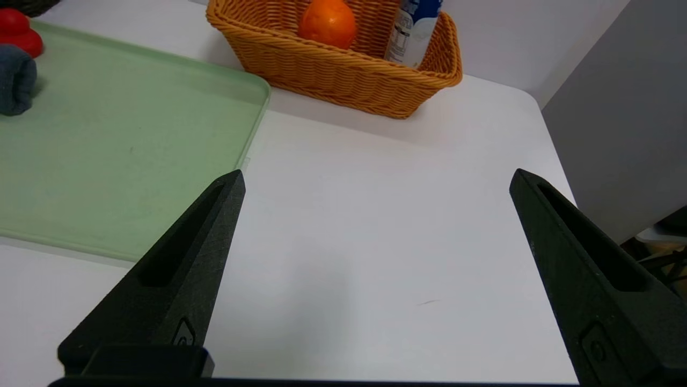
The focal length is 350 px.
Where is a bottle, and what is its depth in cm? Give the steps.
Pixel: (409, 46)
Edges: (394, 24), (431, 35)
Size in the image = √((431 − 394)² + (35 − 24)²) = 39 px
Actual size ≈ 4.6 cm
Depth = focal length × actual size ÷ size in the image = 350 × 4.6 ÷ 39 = 41.3 cm
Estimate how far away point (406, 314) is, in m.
0.298
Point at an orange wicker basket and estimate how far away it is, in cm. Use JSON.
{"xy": [346, 77], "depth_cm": 40.2}
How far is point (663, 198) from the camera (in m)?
0.685
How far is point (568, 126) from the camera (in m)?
0.720
